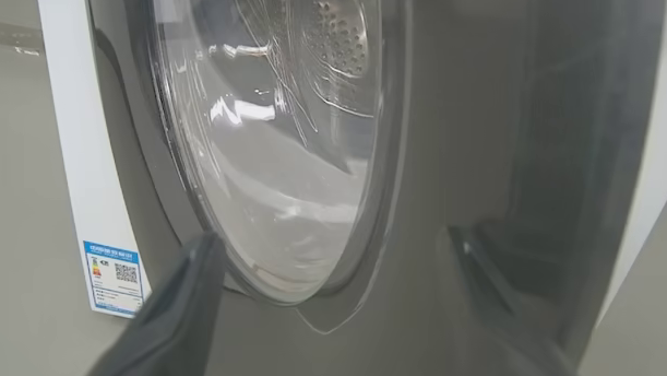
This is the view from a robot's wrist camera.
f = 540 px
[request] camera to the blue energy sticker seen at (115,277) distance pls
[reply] 61.2 centimeters
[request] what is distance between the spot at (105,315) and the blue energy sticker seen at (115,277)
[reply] 8.8 centimeters
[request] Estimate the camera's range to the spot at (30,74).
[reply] 118.0 centimeters
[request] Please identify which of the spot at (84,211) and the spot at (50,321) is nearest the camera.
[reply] the spot at (84,211)
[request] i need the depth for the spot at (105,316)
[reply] 67.1 centimeters
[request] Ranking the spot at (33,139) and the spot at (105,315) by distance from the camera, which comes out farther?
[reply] the spot at (33,139)
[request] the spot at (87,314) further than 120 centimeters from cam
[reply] no
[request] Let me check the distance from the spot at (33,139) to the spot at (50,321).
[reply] 44.5 centimeters
